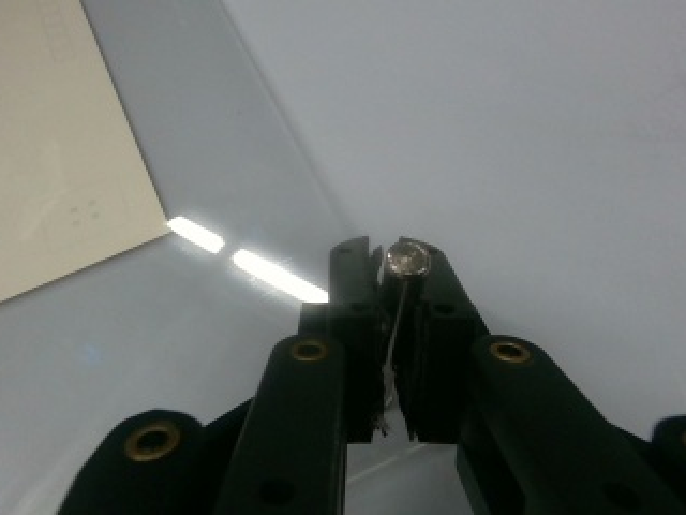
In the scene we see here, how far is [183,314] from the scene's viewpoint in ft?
0.456

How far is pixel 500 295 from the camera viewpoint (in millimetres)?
141

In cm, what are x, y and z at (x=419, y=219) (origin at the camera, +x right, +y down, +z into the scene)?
(2.5, -1.3, 15.7)

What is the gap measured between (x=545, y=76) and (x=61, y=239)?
7.77 inches

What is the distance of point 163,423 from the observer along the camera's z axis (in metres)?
0.061

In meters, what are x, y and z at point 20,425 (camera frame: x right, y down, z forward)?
(-0.086, 0.045, 0.122)

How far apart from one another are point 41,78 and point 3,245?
0.299 ft

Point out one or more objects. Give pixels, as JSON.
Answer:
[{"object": "small round-headed metal post", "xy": [406, 260]}]

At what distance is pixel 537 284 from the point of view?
143 millimetres

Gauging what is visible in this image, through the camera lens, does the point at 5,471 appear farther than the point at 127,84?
No

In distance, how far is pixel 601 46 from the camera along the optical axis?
0.207m

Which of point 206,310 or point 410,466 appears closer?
point 410,466

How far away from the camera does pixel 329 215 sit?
15.8 cm

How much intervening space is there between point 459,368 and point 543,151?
0.406ft

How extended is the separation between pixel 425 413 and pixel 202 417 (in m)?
0.068

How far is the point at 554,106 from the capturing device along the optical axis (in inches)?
7.31

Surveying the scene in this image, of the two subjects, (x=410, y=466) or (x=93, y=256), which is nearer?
(x=410, y=466)

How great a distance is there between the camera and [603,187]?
0.536 ft
